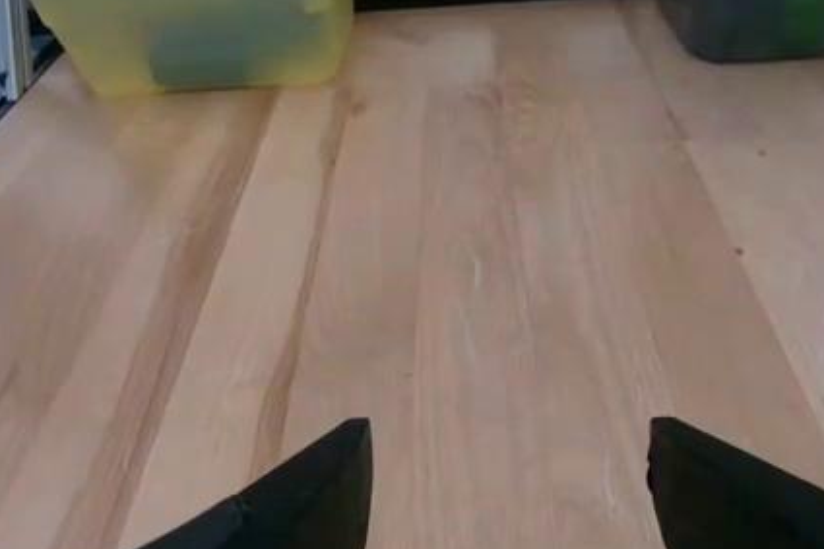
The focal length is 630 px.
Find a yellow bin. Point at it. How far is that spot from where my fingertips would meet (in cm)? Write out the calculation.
Where the fingertips would meet: at (505, 444), depth ~ 10.9 cm
Yellow bin: at (192, 32), depth ~ 37.2 cm
Forward = object depth - fingertip depth = 37.2 - 10.9 = 26.3 cm
Right of the fingertips ~ -16.1 cm
Down from the fingertips ~ -20.1 cm
Distance = sqrt(forward**2 + right**2 + down**2) = sqrt(26.3**2 + (-16.1)**2 + (-20.1)**2) = 36.8 cm
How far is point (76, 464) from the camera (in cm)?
21.7
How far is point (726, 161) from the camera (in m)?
0.315
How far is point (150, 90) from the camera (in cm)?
40.3
